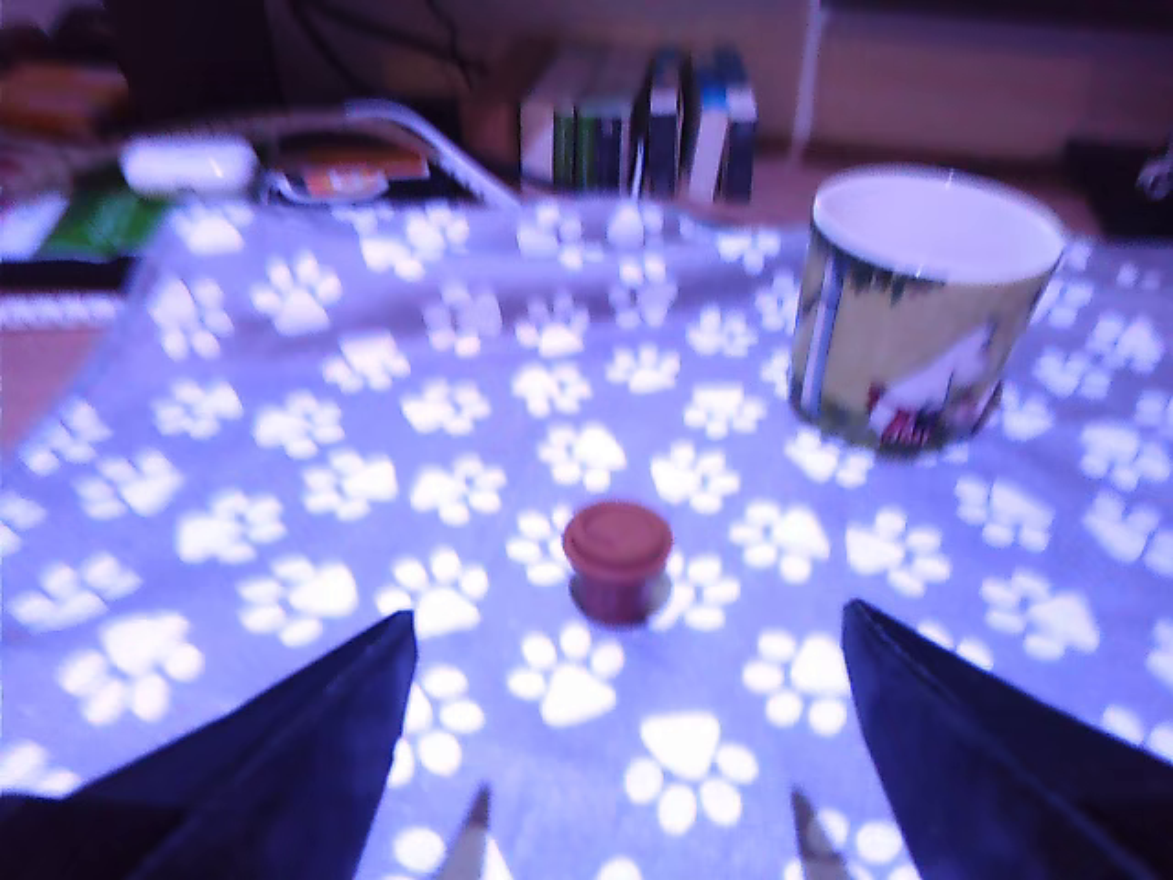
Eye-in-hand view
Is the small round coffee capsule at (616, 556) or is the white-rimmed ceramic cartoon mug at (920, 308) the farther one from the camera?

The white-rimmed ceramic cartoon mug is farther.

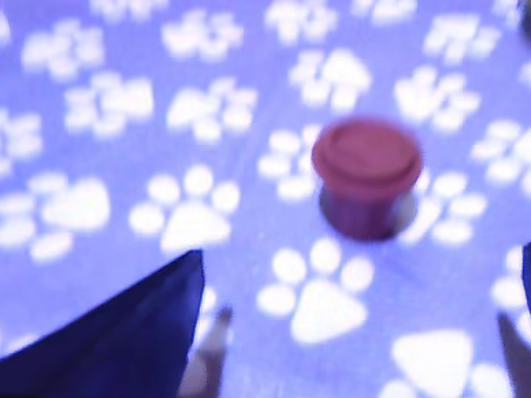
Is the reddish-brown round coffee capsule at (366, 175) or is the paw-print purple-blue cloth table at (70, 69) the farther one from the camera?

The paw-print purple-blue cloth table is farther.

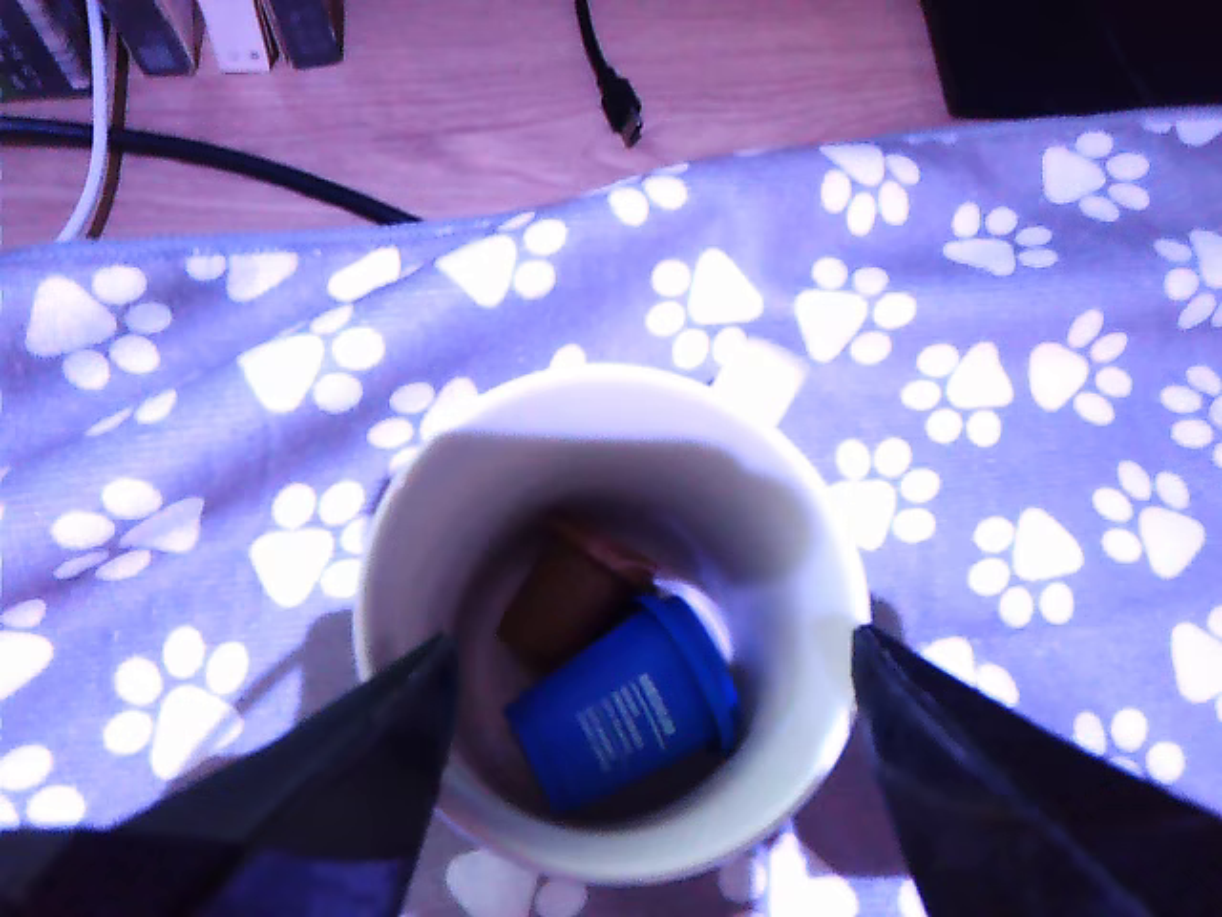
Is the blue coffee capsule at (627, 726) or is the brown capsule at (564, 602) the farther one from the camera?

The brown capsule is farther.

